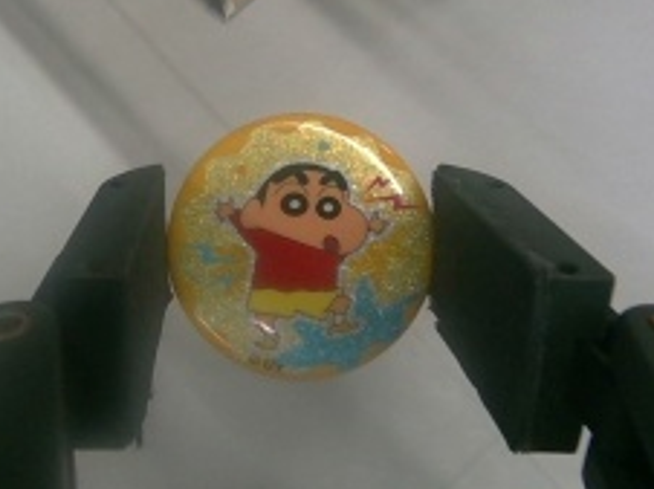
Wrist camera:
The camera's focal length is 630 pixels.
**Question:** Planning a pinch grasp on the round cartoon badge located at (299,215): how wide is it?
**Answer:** Approximately 3.8 centimeters.

